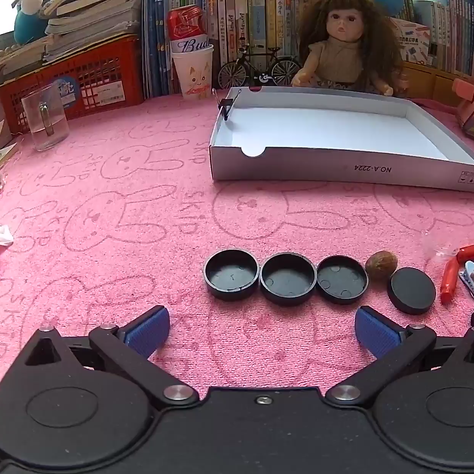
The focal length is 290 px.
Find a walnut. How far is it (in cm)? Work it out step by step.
Position in the image: (380, 263)
Endpoints: (381, 250), (381, 280)
Apparent span = 280 − 250 = 30 px
Real span ≈ 1.9 cm
Depth = focal length × real span ÷ apparent span = 290 × 1.9 ÷ 30 = 18.4 cm
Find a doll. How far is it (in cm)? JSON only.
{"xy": [344, 50], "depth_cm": 40.6}
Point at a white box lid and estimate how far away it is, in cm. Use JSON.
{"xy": [342, 169], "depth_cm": 24.9}
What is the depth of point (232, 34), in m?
0.465
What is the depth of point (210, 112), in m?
0.412
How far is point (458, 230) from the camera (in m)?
0.217
